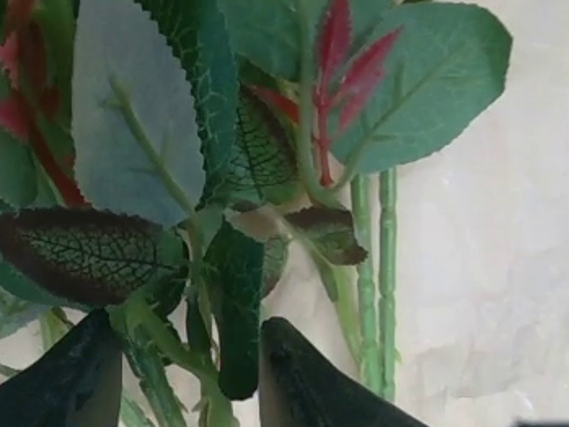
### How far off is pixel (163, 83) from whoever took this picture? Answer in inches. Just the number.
3.8

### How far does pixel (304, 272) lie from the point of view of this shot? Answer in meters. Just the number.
0.177

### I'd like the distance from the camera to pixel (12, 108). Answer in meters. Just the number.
0.088

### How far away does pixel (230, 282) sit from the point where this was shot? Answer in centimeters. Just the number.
11.1

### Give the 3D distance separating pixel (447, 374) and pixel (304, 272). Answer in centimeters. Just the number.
5.4

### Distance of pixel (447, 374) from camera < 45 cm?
yes

